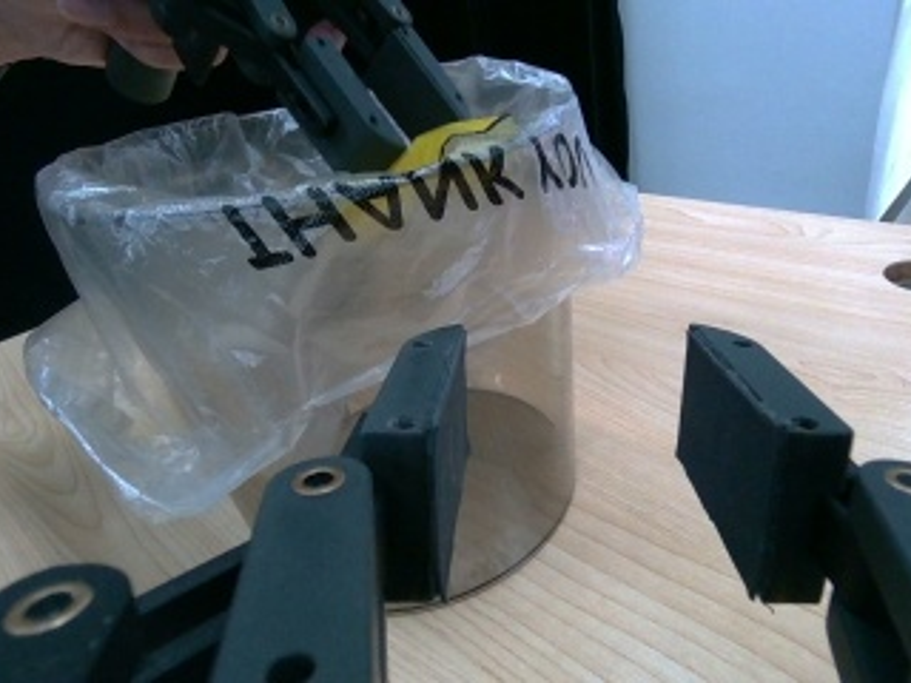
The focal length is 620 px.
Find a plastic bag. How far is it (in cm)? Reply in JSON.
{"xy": [260, 266], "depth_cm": 14.5}
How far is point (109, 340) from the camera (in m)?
0.17
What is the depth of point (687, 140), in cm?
182.4
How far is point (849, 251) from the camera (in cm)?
43.5
